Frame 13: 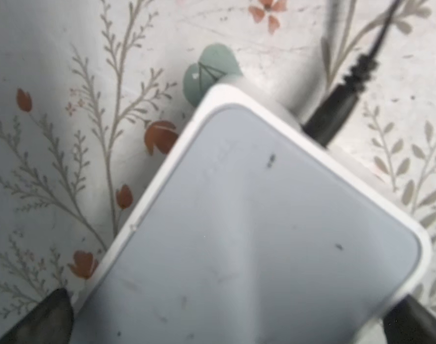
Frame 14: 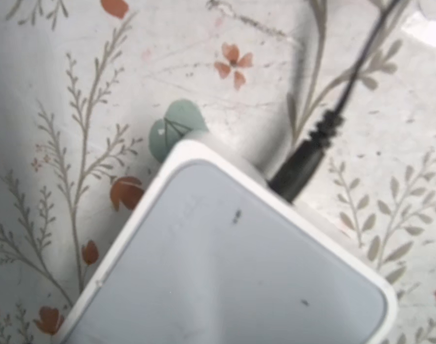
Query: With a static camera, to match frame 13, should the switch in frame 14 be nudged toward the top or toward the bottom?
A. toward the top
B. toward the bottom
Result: A.
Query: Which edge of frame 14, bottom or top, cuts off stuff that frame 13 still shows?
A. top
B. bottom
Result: B.
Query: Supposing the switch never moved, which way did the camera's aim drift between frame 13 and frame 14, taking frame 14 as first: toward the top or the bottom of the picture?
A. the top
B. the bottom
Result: B.
